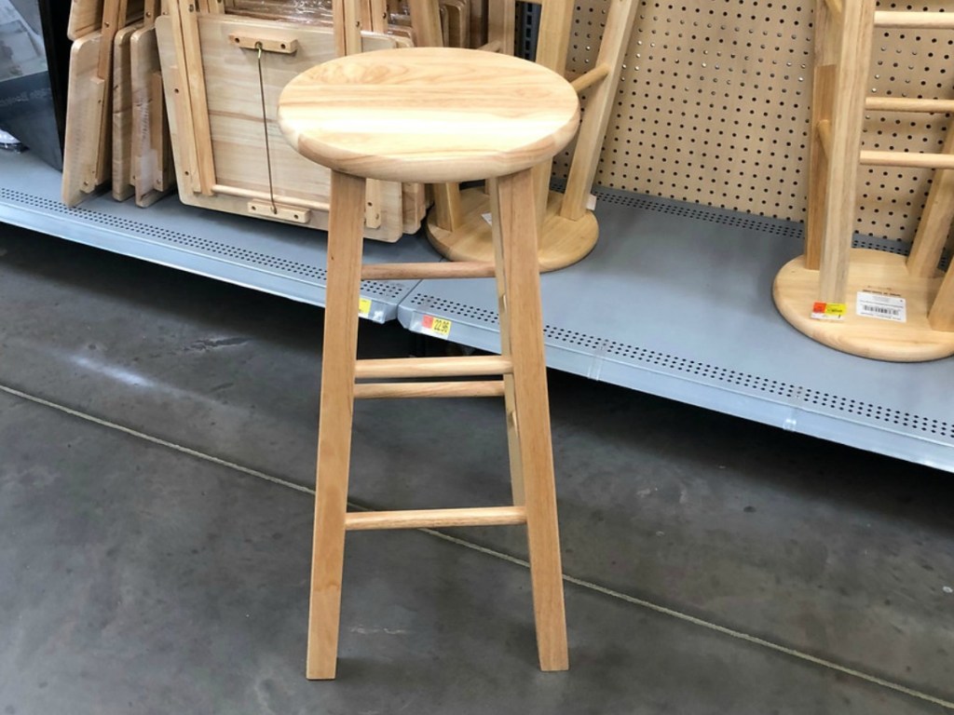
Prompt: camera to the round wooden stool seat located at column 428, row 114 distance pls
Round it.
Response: Roughly 67 in

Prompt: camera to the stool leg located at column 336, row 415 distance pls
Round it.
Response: Roughly 71 in

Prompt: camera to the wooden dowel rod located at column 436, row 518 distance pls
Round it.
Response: Roughly 73 in

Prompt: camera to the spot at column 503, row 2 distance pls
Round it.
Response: Roughly 101 in

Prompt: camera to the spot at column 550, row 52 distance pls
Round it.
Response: Roughly 95 in

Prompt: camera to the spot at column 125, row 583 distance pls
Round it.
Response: Roughly 86 in

